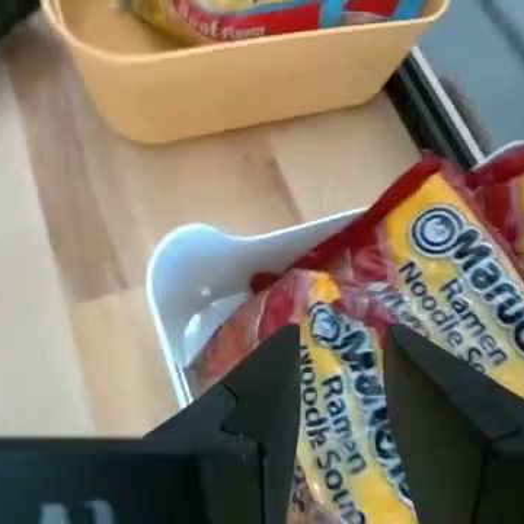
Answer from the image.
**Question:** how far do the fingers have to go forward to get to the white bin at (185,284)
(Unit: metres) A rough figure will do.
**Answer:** 0.08 metres

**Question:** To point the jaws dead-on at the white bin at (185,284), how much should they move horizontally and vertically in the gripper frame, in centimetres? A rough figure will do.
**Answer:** left by 6 centimetres, then down by 2 centimetres

